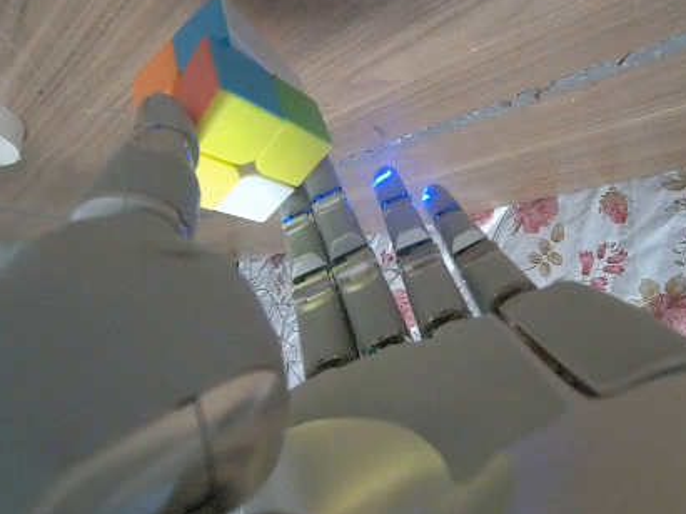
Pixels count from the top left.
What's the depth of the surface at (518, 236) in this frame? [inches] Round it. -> approximately 21 inches
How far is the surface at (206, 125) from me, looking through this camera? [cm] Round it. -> approximately 12 centimetres
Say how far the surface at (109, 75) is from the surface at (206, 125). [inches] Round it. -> approximately 9 inches
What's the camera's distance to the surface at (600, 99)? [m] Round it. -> approximately 0.29 metres
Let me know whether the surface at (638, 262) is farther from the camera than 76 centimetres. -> no
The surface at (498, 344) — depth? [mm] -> approximately 69 millimetres
